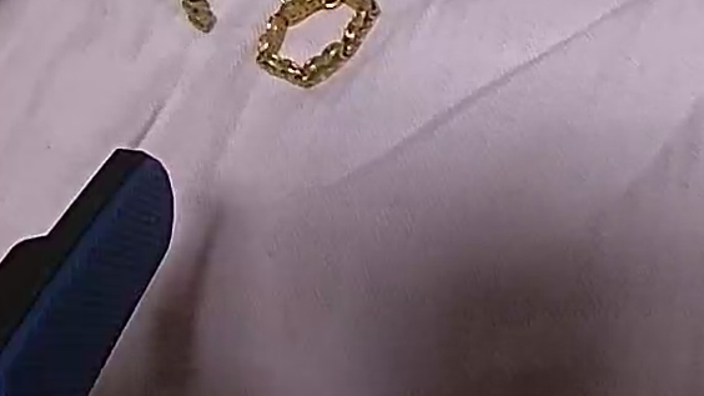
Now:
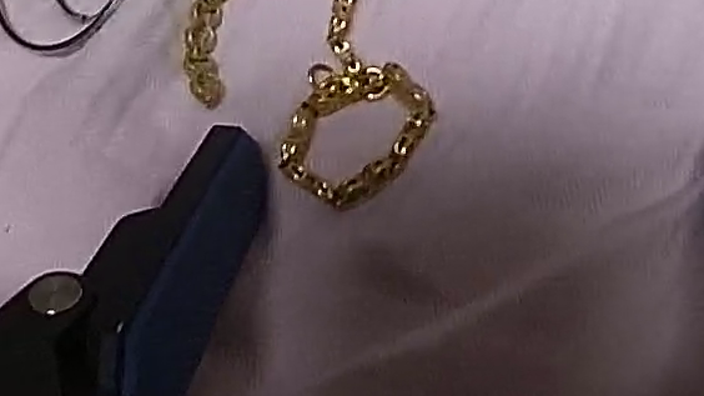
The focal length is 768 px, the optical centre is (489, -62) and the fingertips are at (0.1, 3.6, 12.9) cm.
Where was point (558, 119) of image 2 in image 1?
out of view
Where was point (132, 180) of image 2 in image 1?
[146, 92]
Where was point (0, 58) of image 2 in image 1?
[31, 27]
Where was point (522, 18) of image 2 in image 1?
out of view
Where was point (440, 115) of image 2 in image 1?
[380, 8]
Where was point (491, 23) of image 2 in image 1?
out of view
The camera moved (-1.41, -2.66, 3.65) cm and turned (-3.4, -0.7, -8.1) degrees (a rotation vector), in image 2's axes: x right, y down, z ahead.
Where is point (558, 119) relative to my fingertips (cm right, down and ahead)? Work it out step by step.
In image 1: out of view, so can't triangulate
Estimated depth ≈ 12.1 cm
Right of the camera = (x − centre x) × depth ÷ focal length = (558 − 489) × 12.1 ÷ 768 = 1.1 cm
Down from the camera = (y − centre y) × depth ÷ focal length = (119 − (-62)) × 12.1 ÷ 768 = 2.9 cm
Offset = (right, down, depth) − fingertips = (1.1, 2.9, 12.1) − (0.1, 3.6, 12.9) = (1.0, -0.7, -0.8) cm
Would closing now pinch that exact spot? yes
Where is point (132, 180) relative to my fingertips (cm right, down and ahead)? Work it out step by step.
In image 1: (146, 92)
Lens distortion: too large to triangulate
Estimated depth ≈ 11.2 cm
Right of the camera ≈ -5.9 cm
Down from the camera ≈ 4.0 cm
Offset = (right, down, depth) − fingertips = (-5.9, 4.0, 11.2) − (0.1, 3.6, 12.9) = (-6.0, 0.4, -1.7) cm
Would closing now pinch that exact spot? no
